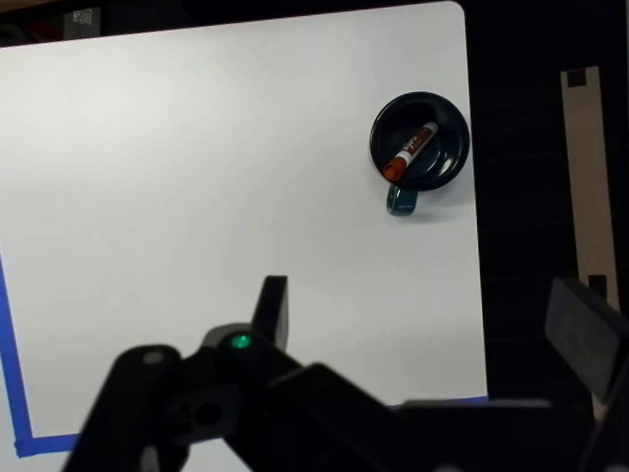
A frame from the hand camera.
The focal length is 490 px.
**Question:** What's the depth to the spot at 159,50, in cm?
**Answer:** 59.5

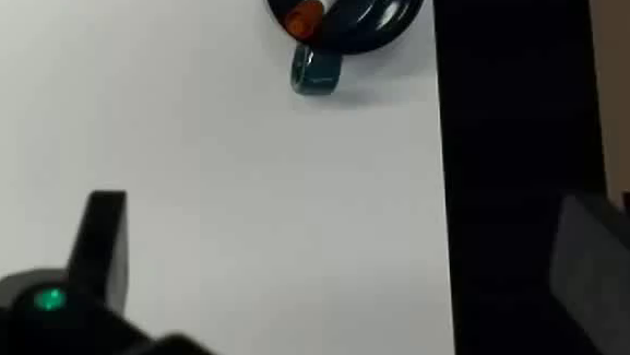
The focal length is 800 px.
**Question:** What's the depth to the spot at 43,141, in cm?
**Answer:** 59.4

